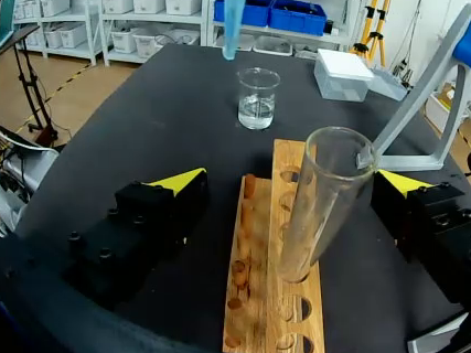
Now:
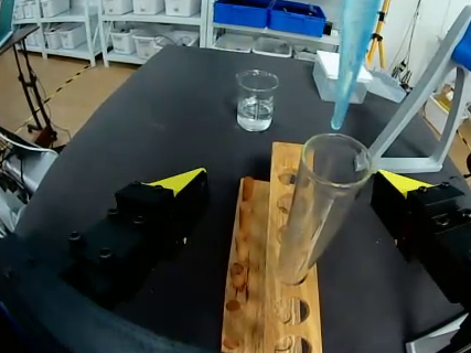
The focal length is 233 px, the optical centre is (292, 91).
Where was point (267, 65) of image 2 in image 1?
[268, 63]
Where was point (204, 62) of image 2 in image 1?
[205, 60]
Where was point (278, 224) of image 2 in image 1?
[280, 221]
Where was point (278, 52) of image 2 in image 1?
[279, 50]
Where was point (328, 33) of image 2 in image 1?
[328, 32]
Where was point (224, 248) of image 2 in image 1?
[224, 248]
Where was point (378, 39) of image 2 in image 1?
[379, 37]
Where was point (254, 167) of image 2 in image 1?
[255, 165]
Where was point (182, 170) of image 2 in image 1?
[182, 170]
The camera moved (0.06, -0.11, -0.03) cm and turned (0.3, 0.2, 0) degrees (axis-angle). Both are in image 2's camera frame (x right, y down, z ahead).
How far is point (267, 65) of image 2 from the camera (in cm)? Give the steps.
Match in image 1: (268, 63)
Lens distortion: small
Corrected for the turn = (268, 63) rotated by (-0.3, -0.2, 0) degrees = (267, 64)
Shift in y = 64 - 65 = -1 px, too small to triangulate
Depth ~ 60.2 cm
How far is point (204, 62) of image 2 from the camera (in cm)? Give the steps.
Match in image 1: (205, 60)
Lens distortion: too large to triangulate
Depth ~ 56.2 cm
